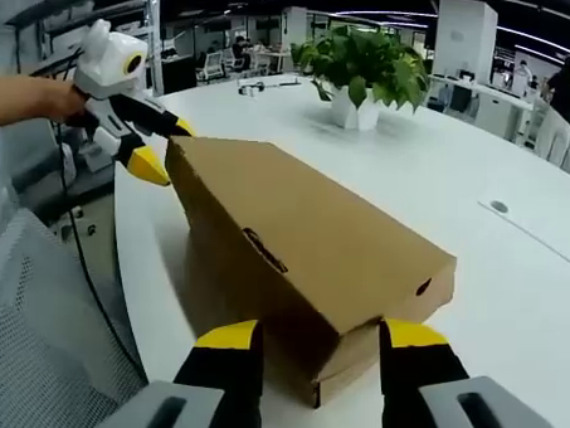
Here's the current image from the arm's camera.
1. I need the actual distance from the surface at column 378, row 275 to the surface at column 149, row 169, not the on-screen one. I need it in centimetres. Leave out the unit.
22.2
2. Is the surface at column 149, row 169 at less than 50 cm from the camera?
yes
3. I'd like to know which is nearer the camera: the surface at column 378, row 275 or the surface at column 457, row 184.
surface at column 378, row 275
